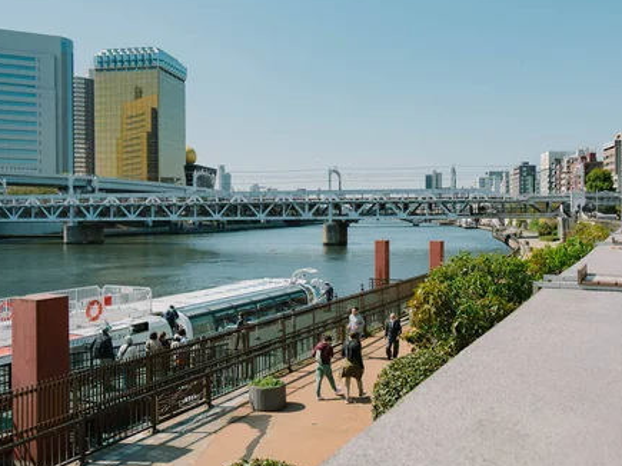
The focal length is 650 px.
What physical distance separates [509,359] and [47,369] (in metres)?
10.8

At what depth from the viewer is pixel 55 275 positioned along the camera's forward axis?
5980cm

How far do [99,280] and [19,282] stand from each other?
6284 millimetres

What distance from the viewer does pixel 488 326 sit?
43.2 feet

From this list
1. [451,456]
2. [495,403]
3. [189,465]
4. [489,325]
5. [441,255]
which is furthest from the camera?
[441,255]

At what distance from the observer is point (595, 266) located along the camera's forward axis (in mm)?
9424

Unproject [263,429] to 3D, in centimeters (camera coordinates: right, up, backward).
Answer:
(-88, -367, -1211)

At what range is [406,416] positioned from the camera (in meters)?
2.78

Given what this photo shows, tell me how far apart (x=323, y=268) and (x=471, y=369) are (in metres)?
62.7

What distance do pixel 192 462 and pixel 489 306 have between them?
660 centimetres

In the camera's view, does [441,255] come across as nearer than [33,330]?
No

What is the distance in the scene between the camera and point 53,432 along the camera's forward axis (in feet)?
37.5

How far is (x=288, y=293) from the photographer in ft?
101

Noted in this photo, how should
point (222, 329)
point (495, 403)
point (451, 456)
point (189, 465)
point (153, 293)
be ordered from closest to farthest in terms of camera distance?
point (451, 456) < point (495, 403) < point (189, 465) < point (222, 329) < point (153, 293)

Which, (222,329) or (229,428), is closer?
(229,428)

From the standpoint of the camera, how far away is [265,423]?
1252 centimetres

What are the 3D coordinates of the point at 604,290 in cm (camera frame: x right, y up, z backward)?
(304, -60, -677)

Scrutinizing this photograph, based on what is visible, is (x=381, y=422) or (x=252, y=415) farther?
(x=252, y=415)

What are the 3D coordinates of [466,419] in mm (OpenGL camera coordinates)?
(661, -792, -2759)

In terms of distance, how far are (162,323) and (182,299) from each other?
4230 millimetres

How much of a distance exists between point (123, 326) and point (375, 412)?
12.9 m

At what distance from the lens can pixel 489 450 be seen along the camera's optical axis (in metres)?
2.45

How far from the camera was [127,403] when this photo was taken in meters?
12.3
